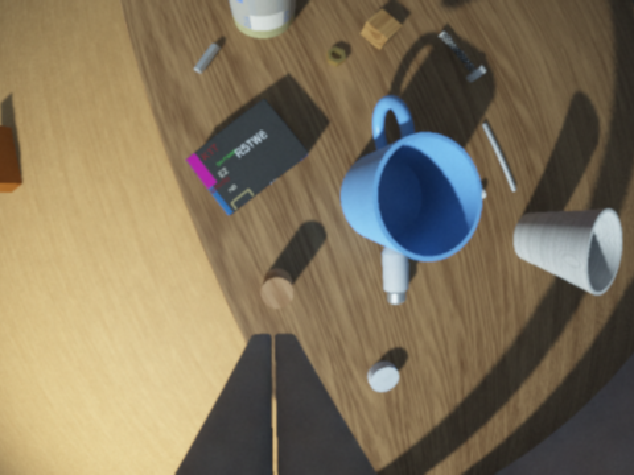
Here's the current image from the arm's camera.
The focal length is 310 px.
What's the range from the camera to the cylinder at (276, 288)? In mm, please. Number only.
240

Estimate the distance that separates the nut at (336, 52) and the box at (247, 156). In mm, please. Number only.
132

distance camera the box at (247, 156)
In mm, please. Number only.
233

What's the depth of the cap at (383, 376) in this frame? In mm, please. Number only.
286

The nut at (336, 52) — depth? In mm, please. Number only.
249

